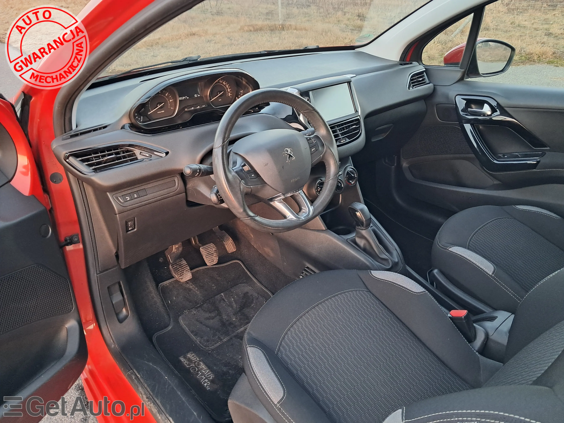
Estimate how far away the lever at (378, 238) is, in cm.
136.1
